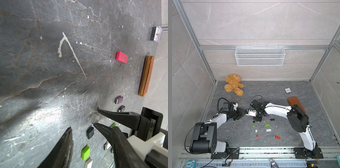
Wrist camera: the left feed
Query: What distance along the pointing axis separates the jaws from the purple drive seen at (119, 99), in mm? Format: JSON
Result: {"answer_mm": 152}
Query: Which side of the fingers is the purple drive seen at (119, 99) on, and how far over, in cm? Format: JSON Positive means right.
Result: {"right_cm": 7.5}
